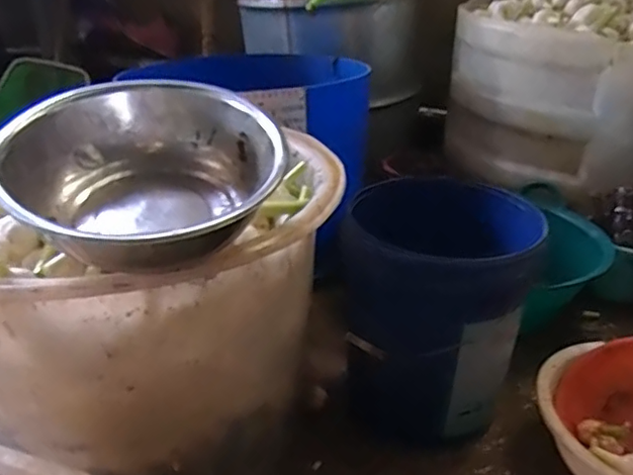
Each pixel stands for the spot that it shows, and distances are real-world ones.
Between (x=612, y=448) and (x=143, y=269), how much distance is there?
2.467ft

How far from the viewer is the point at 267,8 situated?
172.2cm

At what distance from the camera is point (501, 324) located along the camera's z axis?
86.2 centimetres

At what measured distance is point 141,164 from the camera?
730 millimetres

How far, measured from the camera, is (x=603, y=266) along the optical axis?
1191 millimetres

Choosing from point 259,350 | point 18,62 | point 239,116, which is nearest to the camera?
point 239,116

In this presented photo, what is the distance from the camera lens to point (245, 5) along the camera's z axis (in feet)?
5.807

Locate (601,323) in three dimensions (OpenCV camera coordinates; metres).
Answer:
(0.624, 0.190, 1.290)

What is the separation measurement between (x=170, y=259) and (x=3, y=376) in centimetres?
28.9

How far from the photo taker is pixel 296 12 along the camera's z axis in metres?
1.623

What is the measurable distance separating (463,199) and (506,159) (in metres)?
0.657

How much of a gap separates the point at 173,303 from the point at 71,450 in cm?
26.9

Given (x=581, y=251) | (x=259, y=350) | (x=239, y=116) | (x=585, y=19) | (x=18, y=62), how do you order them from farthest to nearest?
(x=18, y=62)
(x=585, y=19)
(x=581, y=251)
(x=259, y=350)
(x=239, y=116)

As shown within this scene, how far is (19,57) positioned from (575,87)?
2.166 metres

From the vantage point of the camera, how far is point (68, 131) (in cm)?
70.1

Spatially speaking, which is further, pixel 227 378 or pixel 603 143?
pixel 603 143

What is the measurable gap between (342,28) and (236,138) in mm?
1056

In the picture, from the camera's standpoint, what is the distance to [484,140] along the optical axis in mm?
1639

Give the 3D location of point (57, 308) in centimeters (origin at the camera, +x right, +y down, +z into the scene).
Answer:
(-28.1, 7.7, 63.7)

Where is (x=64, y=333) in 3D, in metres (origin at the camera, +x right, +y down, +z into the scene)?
(-0.281, 0.107, 0.656)

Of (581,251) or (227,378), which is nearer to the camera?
(227,378)

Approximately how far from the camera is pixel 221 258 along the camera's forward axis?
2.049 ft

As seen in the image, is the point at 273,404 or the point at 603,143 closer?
the point at 273,404
